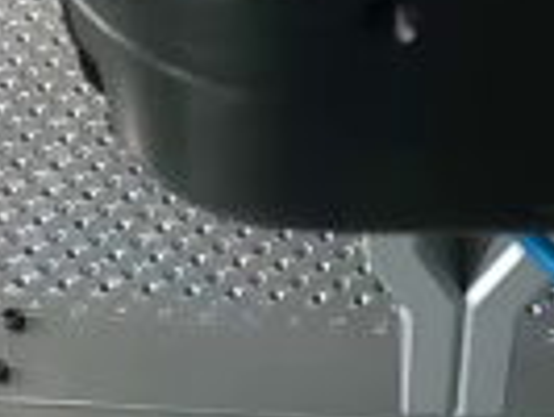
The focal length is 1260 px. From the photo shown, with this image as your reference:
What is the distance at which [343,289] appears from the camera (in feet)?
1.937

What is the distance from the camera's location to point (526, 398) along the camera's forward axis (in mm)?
541

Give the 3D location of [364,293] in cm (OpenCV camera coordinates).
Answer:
(4.1, 4.0, 58.8)

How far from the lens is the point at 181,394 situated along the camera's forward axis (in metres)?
0.551

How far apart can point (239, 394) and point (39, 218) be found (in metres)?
0.149

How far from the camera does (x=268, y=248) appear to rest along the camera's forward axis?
2.010ft

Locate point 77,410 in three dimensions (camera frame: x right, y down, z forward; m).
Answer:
(-0.086, 0.087, 0.546)

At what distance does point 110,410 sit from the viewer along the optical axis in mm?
546

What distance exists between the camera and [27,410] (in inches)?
21.55

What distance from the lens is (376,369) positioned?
1.826ft

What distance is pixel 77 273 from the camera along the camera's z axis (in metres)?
0.605

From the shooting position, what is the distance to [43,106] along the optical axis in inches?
27.26

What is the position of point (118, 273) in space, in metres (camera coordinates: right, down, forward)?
(-0.075, 0.031, 0.604)
